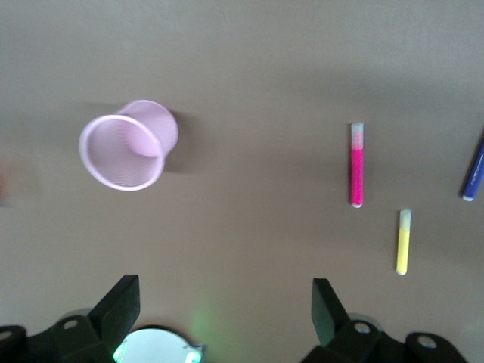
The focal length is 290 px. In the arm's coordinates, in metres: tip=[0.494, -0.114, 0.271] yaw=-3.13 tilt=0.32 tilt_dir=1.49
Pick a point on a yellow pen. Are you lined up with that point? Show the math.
Yellow pen: pixel (405, 215)
Where the gripper would land: (242, 150)
Offset right in the picture ≈ 0.259 m
Offset up in the picture ≈ -0.111 m
Picture right, in the arm's axes = (cos(yaw), sin(yaw)) = (cos(-3.13), sin(-3.13)) = (-1.000, -0.012)
Picture up, in the arm's axes = (-sin(yaw), cos(yaw)) = (0.012, -1.000)
Move = offset right · picture right + offset up · picture up = 0.259 · (-1.000, -0.012) + (-0.111) · (0.012, -1.000) = (-0.260, 0.108) m
Goal = tip + move = (0.494, -0.114) + (-0.260, 0.108) = (0.234, -0.006) m
Length of the move = √((-0.260)² + 0.108²) = 0.282 m
Lined up (within 0.02 m)? 0.282 ≥ 0.02, so no
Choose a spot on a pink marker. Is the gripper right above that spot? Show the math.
Pink marker: pixel (357, 128)
Where the gripper would land: (242, 150)
Offset right in the picture ≈ 0.158 m
Offset up in the picture ≈ 0.032 m
Picture right, in the arm's axes = (cos(yaw), sin(yaw)) = (cos(-3.13), sin(-3.13)) = (-1.000, -0.012)
Picture up, in the arm's axes = (-sin(yaw), cos(yaw)) = (0.012, -1.000)
Move = offset right · picture right + offset up · picture up = 0.158 · (-1.000, -0.012) + 0.032 · (0.012, -1.000) = (-0.158, -0.034) m
Goal = tip + move = (0.494, -0.114) + (-0.158, -0.034) = (0.336, -0.148) m
Length of the move = √((-0.158)² + (-0.034)²) = 0.162 m
Lined up (within 0.02 m)? 0.162 ≥ 0.02, so no
